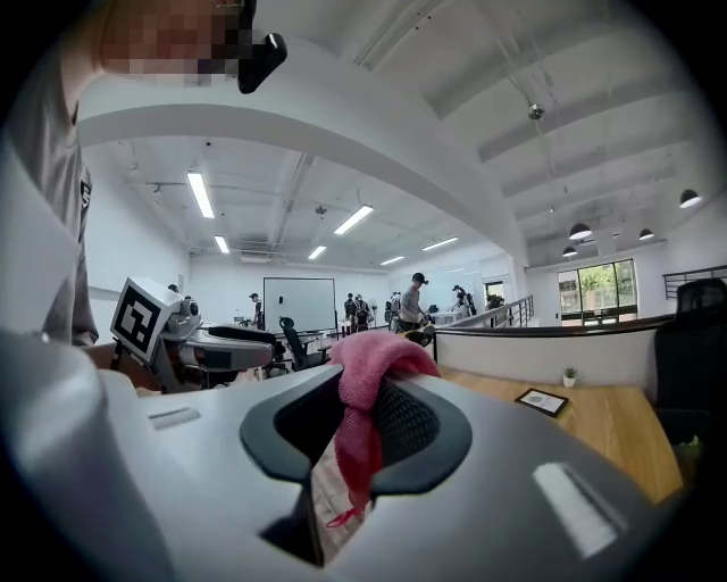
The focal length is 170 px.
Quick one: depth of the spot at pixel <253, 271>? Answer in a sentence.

Relative to the camera, the spot at pixel <253, 271> sits at a depth of 5.2 m.

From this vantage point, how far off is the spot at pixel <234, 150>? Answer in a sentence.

Looking through the camera, the spot at pixel <234, 150> is about 1.7 m away.

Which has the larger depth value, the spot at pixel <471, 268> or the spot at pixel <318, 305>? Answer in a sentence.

As for the spot at pixel <471, 268> and the spot at pixel <318, 305>, the farther away is the spot at pixel <471, 268>.

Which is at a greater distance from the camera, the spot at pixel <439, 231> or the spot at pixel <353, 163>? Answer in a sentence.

Out of the spot at pixel <439, 231> and the spot at pixel <353, 163>, the one further from the camera is the spot at pixel <439, 231>.

